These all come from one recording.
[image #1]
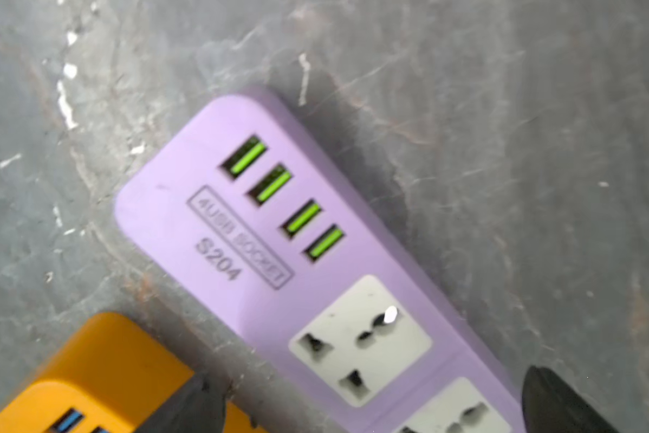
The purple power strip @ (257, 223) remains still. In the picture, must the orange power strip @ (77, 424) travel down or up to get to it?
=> up
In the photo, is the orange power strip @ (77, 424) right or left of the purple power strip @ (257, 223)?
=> left
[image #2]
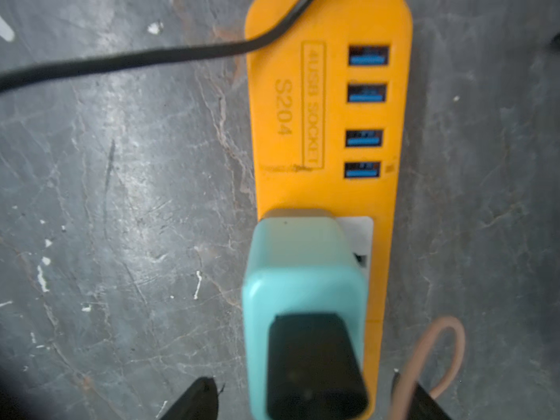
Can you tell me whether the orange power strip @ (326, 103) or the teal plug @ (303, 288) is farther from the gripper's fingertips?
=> the orange power strip
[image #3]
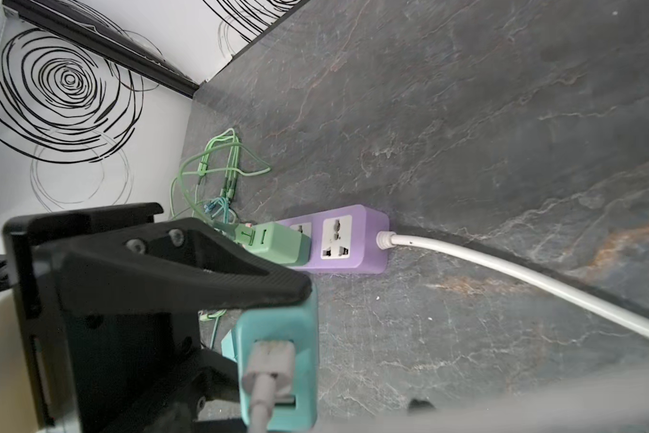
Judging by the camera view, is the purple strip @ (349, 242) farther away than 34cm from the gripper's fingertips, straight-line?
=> no
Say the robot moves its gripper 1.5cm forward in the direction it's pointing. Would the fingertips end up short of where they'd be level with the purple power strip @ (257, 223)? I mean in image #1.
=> yes
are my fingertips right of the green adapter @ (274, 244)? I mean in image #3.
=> yes
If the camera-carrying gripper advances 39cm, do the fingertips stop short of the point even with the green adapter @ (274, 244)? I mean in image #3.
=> no
